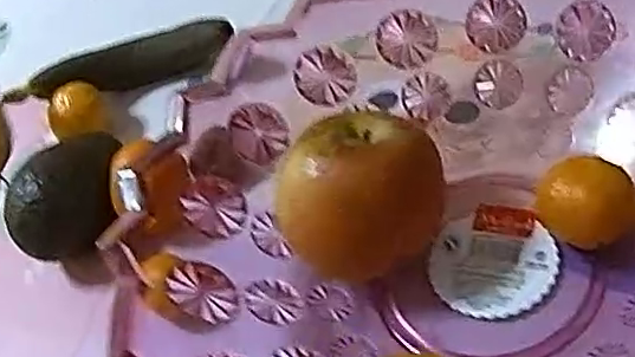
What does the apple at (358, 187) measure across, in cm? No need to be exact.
approx. 7 centimeters
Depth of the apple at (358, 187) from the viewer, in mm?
approx. 268 millimeters
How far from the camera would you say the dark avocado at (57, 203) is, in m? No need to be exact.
approx. 0.32 meters
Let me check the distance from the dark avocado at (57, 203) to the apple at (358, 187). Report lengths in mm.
approx. 162 millimeters
